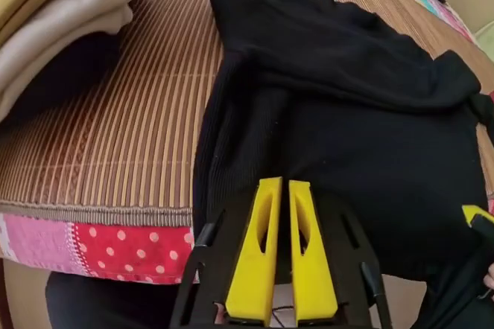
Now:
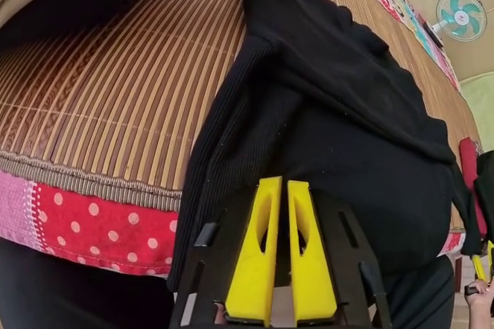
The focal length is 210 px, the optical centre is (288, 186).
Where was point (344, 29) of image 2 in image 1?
[326, 13]
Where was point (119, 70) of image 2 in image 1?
[120, 118]
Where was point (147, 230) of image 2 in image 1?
[167, 245]
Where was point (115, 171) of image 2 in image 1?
[131, 201]
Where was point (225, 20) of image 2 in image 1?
[202, 44]
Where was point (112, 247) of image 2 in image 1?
[142, 263]
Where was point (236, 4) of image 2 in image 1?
[210, 25]
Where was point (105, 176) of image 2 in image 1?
[124, 206]
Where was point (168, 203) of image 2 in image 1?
[178, 220]
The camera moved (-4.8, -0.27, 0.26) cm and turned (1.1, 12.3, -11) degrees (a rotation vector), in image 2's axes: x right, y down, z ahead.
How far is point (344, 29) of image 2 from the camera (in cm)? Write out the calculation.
Match in image 1: (326, 13)
Lens distortion: too large to triangulate
Estimated depth ≈ 35.7 cm
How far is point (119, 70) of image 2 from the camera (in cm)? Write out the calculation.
Match in image 1: (120, 118)
Lens distortion: too large to triangulate
Estimated depth ≈ 14.3 cm
